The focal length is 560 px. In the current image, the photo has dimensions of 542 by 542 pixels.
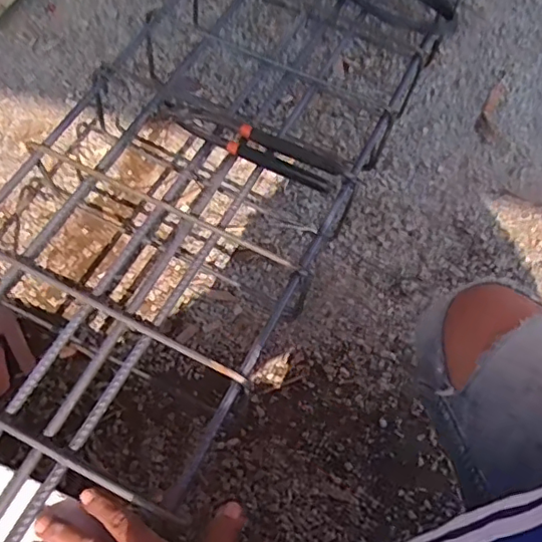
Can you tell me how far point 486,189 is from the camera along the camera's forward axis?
872 millimetres

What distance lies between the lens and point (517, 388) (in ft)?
1.408

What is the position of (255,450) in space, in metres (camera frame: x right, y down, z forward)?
(-0.019, 0.216, 0.678)

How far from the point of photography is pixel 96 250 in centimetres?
79.9

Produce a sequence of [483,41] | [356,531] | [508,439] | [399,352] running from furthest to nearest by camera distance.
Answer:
[483,41], [399,352], [356,531], [508,439]

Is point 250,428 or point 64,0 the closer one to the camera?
point 250,428

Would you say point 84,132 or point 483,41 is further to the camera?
point 483,41

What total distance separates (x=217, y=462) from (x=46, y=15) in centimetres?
81.8

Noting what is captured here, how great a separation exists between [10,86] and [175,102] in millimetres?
432

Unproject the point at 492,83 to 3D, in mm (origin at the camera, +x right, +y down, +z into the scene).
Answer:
(381, -323, 967)

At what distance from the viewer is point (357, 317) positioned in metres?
0.763

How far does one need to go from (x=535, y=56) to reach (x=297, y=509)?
0.874 metres

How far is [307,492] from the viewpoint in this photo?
65.9 centimetres

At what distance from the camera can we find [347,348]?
743 millimetres

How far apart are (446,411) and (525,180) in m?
0.547

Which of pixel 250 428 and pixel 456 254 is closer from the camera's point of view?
pixel 250 428

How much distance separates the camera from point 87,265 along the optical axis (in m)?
0.792

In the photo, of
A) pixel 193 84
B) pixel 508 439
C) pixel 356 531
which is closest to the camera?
pixel 508 439

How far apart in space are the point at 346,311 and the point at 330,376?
3.72 inches

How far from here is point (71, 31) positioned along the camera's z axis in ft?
3.192

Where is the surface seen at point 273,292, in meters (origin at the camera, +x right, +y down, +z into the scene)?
(0.003, 0.030, 0.780)

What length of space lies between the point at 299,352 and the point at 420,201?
31.0cm

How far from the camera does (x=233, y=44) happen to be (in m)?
0.978
